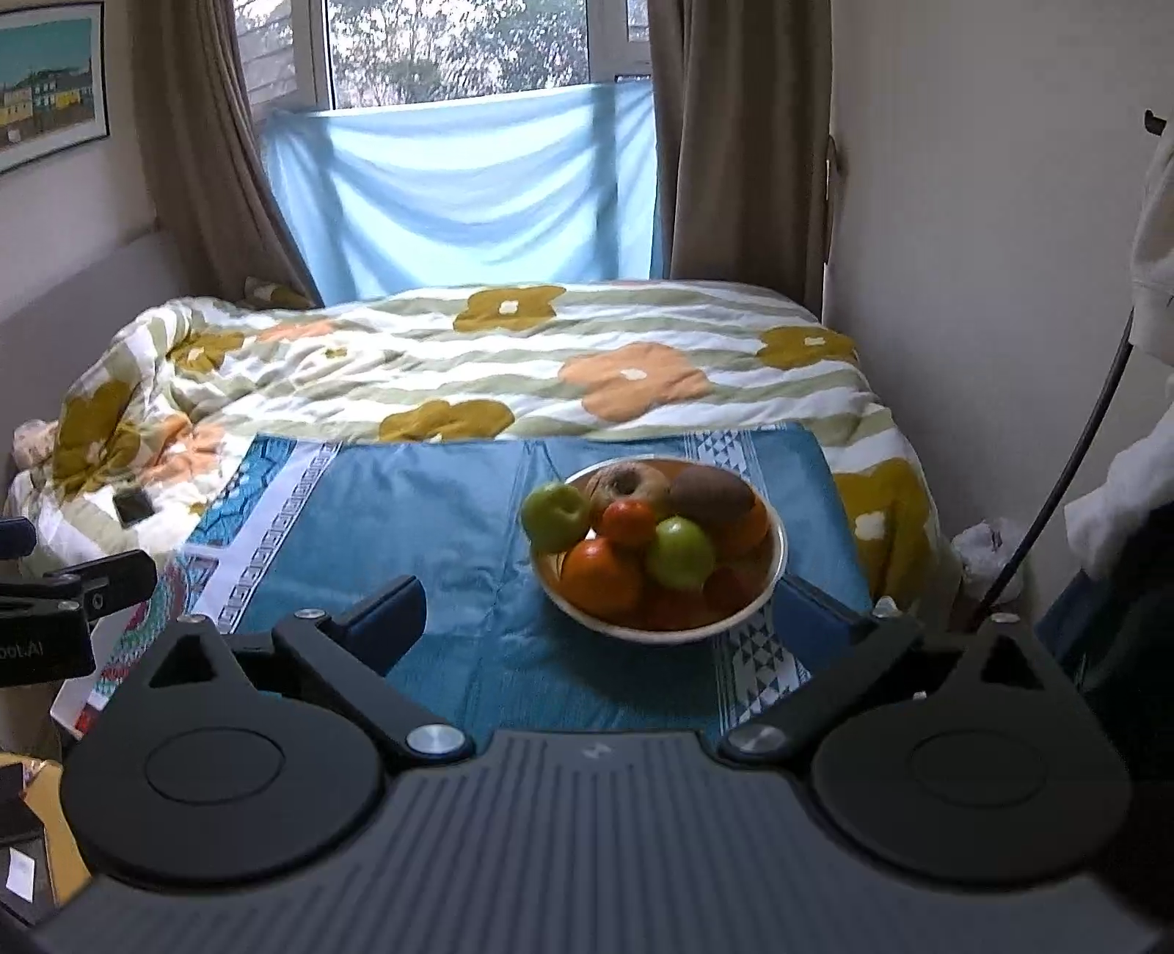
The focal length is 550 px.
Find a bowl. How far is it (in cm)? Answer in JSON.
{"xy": [764, 564], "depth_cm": 40.8}
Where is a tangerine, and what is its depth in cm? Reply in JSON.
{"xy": [601, 581], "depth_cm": 36.3}
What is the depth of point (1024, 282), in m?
0.667
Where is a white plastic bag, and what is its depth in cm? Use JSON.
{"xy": [984, 548], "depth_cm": 75.0}
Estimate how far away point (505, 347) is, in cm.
121.1
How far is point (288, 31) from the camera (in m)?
1.217
